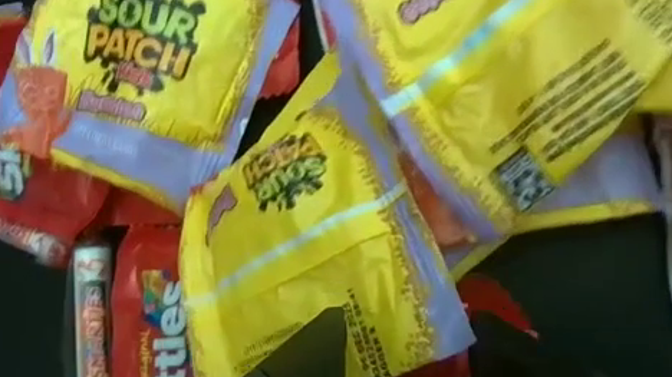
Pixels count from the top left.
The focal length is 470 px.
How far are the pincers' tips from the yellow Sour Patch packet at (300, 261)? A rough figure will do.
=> I'd put it at 3 centimeters.
